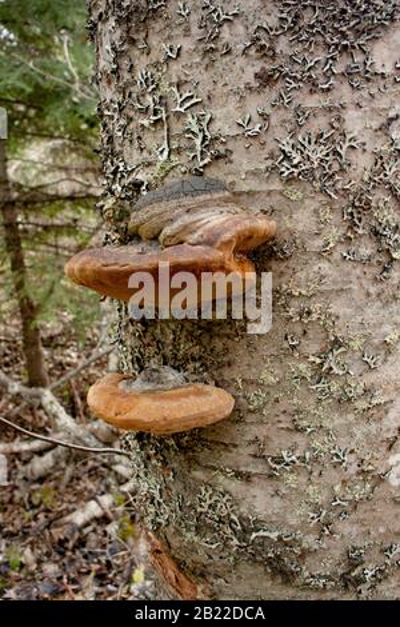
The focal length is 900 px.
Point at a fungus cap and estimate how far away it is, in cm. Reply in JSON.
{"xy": [148, 260], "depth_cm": 66.8}
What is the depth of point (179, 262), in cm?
66.3
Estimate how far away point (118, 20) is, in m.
0.797
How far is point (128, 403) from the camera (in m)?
0.739
